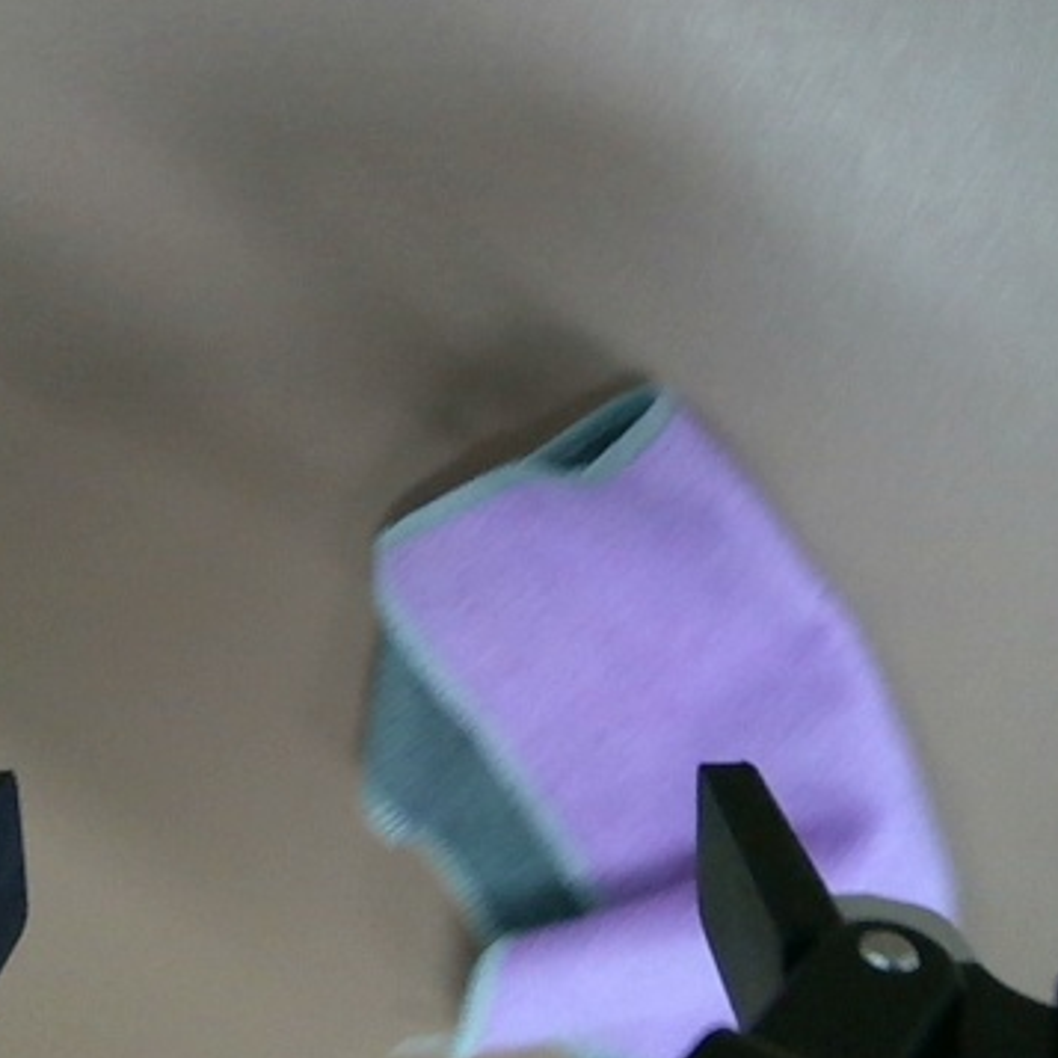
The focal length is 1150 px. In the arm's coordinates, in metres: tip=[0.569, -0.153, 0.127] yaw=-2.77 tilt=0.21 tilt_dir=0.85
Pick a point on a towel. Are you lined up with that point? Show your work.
Towel: at (606, 623)
Where the gripper would land: (482, 508)
Error right in the image ≈ 0.030 m
Error up in the image ≈ -0.027 m
Image right, in the arm's axes = (cos(yaw), sin(yaw)) = (cos(-2.77), sin(-2.77)) = (-0.932, -0.363)
Image up, in the arm's axes = (-sin(yaw), cos(yaw)) = (0.363, -0.932)
Move = error right · image right + error up · image up = 0.030 · (-0.932, -0.363) + (-0.027) · (0.363, -0.932) = (-0.038, 0.014) m
Goal = tip + move = (0.569, -0.153) + (-0.038, 0.014) = (0.531, -0.139) m
Distance to move = √((-0.038)² + 0.014²) = 0.040 m
Lined up (within 0.02 m)? 0.040 ≥ 0.02, so no
